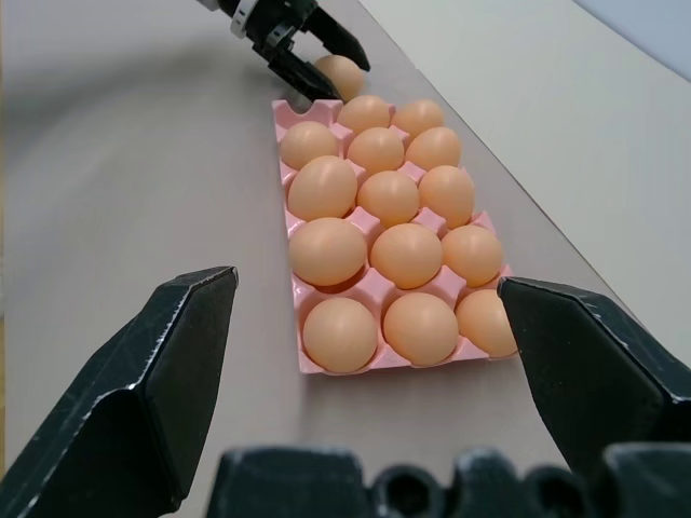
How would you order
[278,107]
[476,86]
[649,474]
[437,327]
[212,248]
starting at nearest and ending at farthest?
[649,474], [437,327], [212,248], [278,107], [476,86]

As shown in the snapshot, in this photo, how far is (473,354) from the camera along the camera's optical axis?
9.19 inches

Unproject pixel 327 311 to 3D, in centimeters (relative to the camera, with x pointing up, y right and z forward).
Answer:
(-2.8, -0.6, 22.3)

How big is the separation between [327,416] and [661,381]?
0.609 feet

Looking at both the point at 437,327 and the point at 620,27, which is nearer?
the point at 437,327

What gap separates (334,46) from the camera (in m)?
0.407

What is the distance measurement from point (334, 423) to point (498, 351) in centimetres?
9.9

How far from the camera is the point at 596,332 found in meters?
0.069

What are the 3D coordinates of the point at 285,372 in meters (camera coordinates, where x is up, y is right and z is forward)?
(-0.064, -0.030, 0.237)

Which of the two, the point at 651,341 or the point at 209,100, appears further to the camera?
the point at 209,100

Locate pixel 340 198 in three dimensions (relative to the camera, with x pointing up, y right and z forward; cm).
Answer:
(3.8, 0.1, 26.9)

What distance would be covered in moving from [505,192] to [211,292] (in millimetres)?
336

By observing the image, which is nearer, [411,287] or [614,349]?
[614,349]

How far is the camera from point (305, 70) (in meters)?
0.356

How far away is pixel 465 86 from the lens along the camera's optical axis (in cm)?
47.2

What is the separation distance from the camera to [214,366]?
0.085 metres

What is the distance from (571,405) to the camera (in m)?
0.075

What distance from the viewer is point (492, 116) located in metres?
0.441

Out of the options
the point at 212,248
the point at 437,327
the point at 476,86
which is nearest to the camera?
the point at 437,327

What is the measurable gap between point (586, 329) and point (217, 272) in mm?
72

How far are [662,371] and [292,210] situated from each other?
0.229 m

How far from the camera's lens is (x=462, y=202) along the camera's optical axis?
28.8 centimetres

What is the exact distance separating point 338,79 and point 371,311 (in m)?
0.237
